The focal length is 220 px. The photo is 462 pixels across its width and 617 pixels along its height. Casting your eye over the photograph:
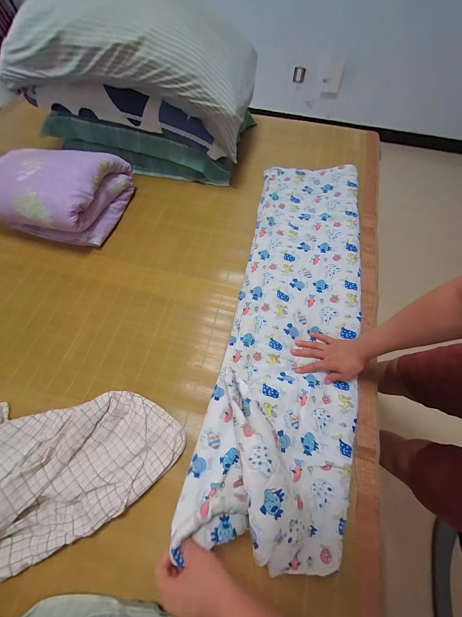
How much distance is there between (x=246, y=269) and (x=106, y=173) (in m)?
0.527

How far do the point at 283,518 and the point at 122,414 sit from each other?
1.212 ft

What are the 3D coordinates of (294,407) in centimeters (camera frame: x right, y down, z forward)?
(13.8, 21.3, 48.1)

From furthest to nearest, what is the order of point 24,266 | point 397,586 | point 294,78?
point 294,78 → point 397,586 → point 24,266

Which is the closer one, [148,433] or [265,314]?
[148,433]

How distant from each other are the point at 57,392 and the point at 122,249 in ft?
1.446

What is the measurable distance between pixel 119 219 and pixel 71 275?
254 millimetres

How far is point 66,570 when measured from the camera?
16.53 inches

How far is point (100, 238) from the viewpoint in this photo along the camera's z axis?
0.717 m

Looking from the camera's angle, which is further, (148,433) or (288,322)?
(288,322)

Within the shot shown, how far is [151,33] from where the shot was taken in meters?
0.555

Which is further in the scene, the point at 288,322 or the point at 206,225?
the point at 206,225

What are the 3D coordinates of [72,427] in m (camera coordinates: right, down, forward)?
(-0.333, 0.251, 0.481)

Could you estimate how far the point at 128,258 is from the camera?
0.718 m

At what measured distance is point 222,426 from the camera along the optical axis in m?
0.445

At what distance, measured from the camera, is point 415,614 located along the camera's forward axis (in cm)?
81.8

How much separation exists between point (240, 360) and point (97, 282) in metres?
0.490

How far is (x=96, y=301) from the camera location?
0.648m

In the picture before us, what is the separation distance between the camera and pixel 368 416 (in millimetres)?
516

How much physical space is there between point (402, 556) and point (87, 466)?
141.6 cm

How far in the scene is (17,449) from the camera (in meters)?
0.465

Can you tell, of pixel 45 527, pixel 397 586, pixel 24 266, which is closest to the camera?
pixel 45 527

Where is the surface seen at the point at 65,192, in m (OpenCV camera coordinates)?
(-0.451, -0.316, 0.612)
